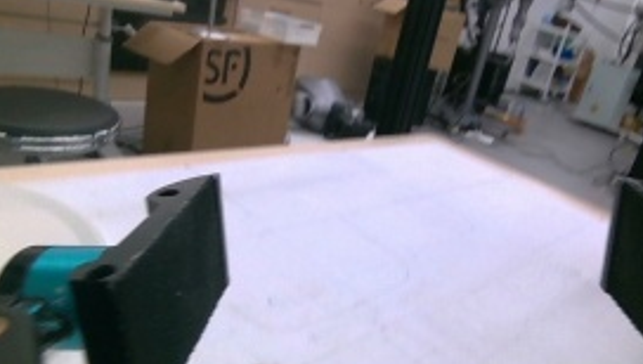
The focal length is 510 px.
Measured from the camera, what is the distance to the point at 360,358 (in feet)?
0.937

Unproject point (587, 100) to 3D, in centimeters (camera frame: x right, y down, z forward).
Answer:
(255.6, -78.5, 471.0)

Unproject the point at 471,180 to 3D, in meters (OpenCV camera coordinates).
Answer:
(0.184, -0.001, 0.614)

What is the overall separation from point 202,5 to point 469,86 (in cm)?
194.1

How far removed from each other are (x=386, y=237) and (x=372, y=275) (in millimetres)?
65

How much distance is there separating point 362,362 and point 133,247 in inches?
9.06

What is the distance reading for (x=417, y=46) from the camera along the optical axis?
56.18 inches

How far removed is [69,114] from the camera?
115.1 centimetres

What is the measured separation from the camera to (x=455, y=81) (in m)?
3.663

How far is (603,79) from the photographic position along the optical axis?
14.959 feet

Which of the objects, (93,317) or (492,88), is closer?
(93,317)

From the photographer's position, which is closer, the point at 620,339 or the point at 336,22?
the point at 620,339

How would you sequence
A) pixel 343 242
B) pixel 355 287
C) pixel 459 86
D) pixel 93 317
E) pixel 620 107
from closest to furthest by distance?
pixel 93 317 < pixel 355 287 < pixel 343 242 < pixel 459 86 < pixel 620 107

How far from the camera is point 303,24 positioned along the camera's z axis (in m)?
2.039

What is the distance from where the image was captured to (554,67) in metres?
4.837

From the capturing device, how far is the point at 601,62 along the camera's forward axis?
14.936 feet

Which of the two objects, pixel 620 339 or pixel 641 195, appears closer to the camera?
pixel 641 195

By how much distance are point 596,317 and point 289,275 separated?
9.28 inches

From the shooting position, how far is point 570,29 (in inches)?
186.92

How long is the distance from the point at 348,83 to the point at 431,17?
200.6 centimetres

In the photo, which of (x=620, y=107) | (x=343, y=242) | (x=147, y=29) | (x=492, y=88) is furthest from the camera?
(x=620, y=107)

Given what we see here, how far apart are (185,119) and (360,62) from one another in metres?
1.802

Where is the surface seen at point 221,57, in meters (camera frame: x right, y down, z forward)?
(-0.344, -0.432, 1.821)
